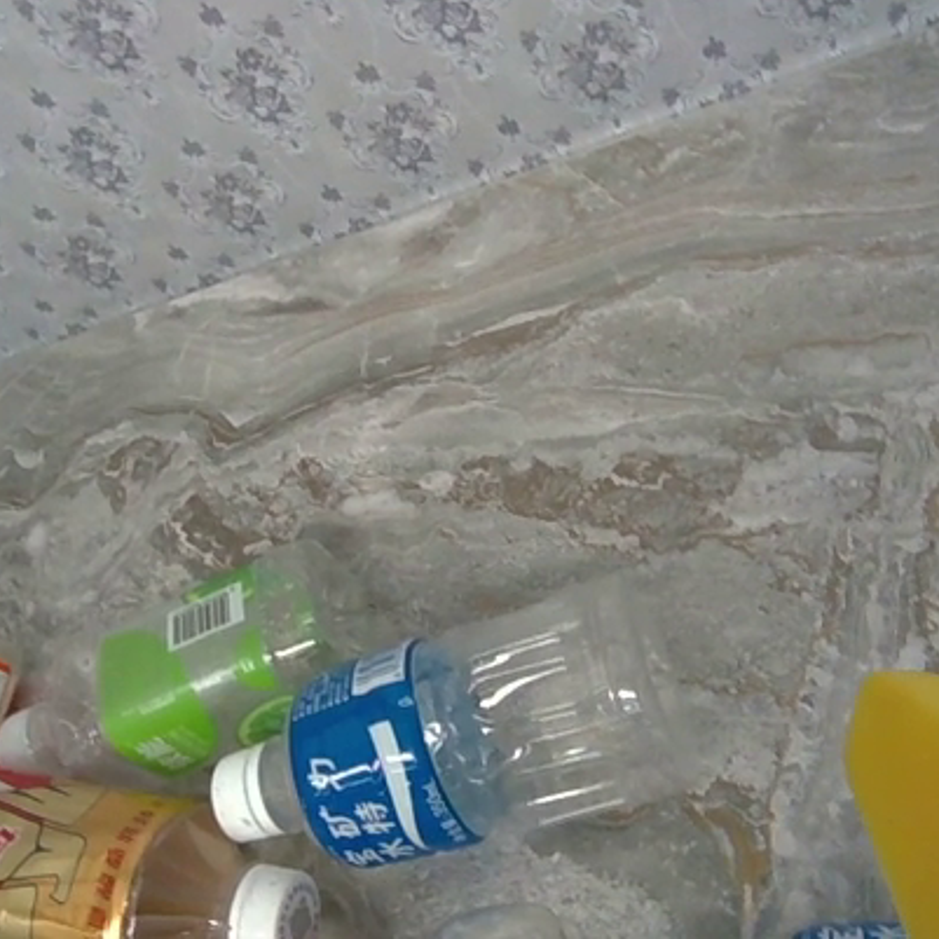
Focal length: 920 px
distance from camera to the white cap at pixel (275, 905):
280 millimeters
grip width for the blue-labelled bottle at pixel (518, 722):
63 millimeters
